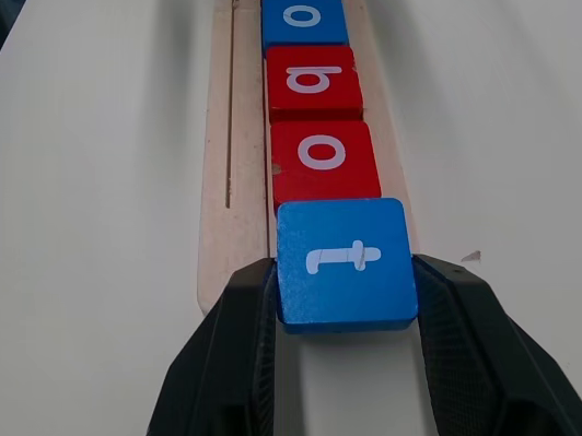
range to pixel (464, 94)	0.154m
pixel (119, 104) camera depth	0.152m
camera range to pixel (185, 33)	0.170m
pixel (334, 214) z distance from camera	0.097m
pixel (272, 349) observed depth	0.085m
